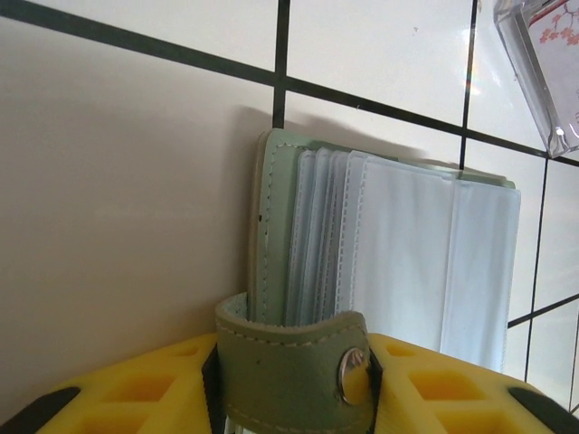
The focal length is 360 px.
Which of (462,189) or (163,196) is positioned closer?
(163,196)

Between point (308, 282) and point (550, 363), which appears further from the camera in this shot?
point (550, 363)

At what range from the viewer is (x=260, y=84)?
3.75 inches

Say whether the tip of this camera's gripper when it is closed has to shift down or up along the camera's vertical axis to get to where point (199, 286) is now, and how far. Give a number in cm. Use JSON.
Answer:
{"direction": "up", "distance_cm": 1.7}

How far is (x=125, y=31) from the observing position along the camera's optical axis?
75 millimetres

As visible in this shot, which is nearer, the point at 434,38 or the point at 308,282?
the point at 308,282

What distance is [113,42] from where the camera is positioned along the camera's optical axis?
2.91 inches

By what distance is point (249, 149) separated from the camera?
0.311ft

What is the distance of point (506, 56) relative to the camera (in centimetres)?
17.5

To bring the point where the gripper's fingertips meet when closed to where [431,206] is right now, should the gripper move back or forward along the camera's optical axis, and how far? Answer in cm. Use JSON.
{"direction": "forward", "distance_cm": 3.7}

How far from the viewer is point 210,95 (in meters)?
0.087

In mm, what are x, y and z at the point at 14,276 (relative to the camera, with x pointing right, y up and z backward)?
(-52, -11, -67)

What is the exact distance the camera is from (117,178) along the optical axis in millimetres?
76

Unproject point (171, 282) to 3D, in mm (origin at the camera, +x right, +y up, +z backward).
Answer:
(-28, -15, -85)

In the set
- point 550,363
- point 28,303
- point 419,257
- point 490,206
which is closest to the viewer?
point 28,303

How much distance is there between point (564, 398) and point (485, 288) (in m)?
0.205

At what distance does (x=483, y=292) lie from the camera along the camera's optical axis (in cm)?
16.3

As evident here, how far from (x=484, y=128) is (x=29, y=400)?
19.2 centimetres

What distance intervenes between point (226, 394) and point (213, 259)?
32 millimetres

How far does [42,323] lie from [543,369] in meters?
0.297

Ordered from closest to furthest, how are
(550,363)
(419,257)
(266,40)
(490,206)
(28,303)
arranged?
(28,303) < (266,40) < (419,257) < (490,206) < (550,363)

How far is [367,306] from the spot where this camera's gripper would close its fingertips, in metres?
0.031

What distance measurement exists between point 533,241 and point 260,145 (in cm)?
20.1

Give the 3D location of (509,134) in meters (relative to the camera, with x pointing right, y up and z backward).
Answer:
(0.116, 0.044, -0.185)

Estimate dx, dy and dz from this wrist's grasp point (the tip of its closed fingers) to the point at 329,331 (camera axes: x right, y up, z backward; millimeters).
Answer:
(7, 13, 25)

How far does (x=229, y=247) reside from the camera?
9.4 centimetres

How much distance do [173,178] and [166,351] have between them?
39 mm
